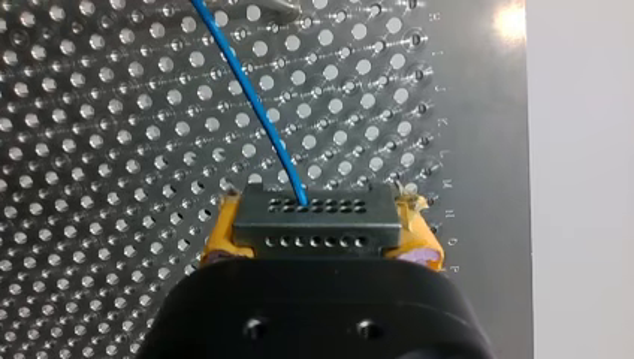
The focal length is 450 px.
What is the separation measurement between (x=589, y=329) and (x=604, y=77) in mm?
197

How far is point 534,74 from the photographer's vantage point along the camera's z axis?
30.0 cm

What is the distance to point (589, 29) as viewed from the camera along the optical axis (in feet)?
0.959

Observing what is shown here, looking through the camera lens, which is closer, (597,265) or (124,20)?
(124,20)

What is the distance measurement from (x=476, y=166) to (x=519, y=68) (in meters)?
0.068

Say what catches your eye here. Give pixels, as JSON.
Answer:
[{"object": "connector", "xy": [313, 220]}]

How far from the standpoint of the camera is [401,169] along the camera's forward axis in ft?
1.037

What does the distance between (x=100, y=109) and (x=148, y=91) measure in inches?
1.40

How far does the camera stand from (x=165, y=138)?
295 millimetres

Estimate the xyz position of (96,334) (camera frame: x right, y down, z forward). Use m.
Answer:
(-0.170, 0.109, 0.346)

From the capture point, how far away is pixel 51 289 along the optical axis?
0.338 metres

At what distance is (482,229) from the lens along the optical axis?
32.4 centimetres

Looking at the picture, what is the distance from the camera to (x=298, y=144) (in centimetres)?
31.6

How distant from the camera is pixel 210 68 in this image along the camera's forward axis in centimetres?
28.8

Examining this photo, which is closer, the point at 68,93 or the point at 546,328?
the point at 68,93

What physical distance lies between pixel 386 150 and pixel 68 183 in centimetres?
22.1

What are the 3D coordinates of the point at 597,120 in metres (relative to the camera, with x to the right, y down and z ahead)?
(0.192, -0.049, 0.311)
